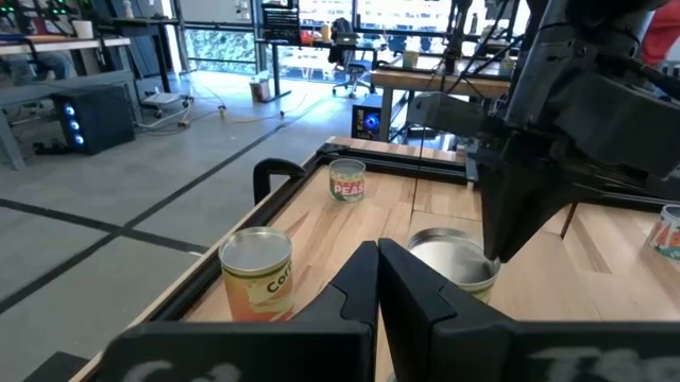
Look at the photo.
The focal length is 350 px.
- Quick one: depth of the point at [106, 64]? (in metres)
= 3.30
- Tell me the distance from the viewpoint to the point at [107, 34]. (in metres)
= 3.24
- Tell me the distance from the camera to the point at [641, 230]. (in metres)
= 0.56
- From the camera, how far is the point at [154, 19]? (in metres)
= 3.62
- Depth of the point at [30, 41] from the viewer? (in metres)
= 2.54
